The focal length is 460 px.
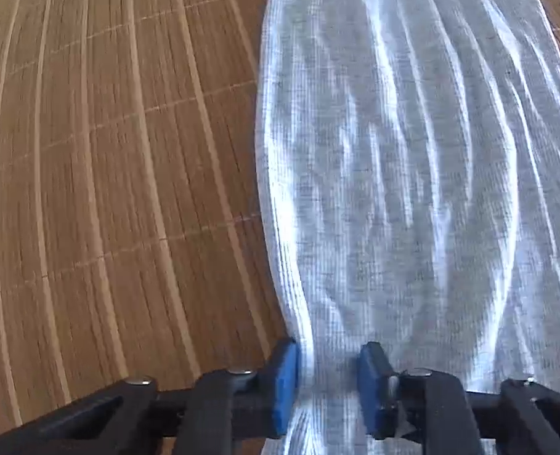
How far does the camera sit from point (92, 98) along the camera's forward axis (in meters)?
0.23

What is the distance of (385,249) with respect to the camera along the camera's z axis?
16.7 centimetres

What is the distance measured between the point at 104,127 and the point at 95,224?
2.14 inches

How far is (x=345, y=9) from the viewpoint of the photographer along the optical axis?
21.0 cm

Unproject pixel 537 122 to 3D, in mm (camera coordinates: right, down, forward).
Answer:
(115, -50, 181)

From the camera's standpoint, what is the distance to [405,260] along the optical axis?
16.5 cm

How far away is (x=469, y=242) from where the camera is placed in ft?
0.54

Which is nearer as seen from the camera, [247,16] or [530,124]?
[530,124]

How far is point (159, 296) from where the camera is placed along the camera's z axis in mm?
188

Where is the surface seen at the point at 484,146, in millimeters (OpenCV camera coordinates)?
(85, -35, 177)

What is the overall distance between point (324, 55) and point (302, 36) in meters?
0.02

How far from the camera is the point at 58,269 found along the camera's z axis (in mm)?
195

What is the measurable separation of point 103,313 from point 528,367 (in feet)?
0.57

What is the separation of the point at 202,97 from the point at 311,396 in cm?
15.2

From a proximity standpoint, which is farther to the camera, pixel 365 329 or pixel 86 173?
pixel 86 173

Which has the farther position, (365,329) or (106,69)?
(106,69)

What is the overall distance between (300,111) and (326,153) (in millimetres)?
23

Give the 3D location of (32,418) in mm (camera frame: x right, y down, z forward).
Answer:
(-113, 81, 170)

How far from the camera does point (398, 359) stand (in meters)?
0.15

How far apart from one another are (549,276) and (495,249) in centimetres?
2.6

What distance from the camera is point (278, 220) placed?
0.17 meters
